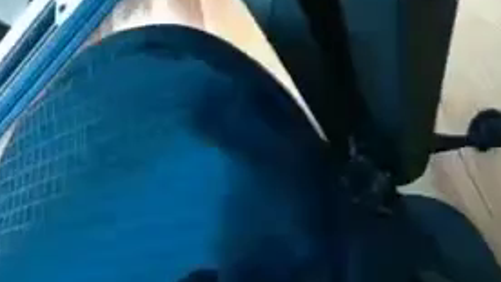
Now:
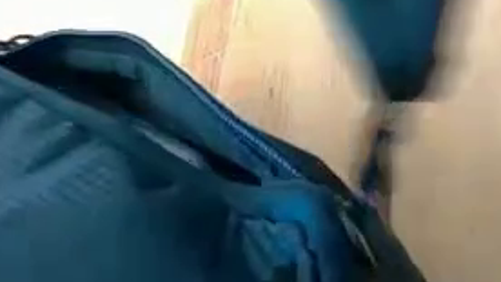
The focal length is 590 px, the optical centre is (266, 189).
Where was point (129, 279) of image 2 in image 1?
out of view
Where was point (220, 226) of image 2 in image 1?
moved
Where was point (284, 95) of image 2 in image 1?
out of view
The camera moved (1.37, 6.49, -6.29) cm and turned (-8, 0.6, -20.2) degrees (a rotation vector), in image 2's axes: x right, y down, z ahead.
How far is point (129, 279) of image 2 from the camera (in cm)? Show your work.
In image 1: out of view, so can't triangulate
Depth ≈ 15.2 cm
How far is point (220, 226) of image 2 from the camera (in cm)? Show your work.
In image 1: it moved, so can't triangulate
Depth ≈ 14.9 cm
